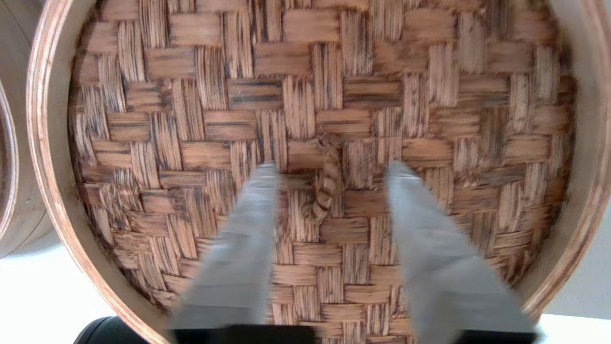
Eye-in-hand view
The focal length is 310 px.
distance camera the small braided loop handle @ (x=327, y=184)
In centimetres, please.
Roughly 15.7 centimetres.

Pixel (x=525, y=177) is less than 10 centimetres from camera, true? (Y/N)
N.

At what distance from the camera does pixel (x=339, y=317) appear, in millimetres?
Roughly 179 millimetres.

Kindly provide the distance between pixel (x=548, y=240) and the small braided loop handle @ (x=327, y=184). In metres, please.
Roughly 0.123 metres.

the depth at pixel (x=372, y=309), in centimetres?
Roughly 17.7 centimetres.

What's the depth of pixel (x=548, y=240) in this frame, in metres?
Roughly 0.164 metres.

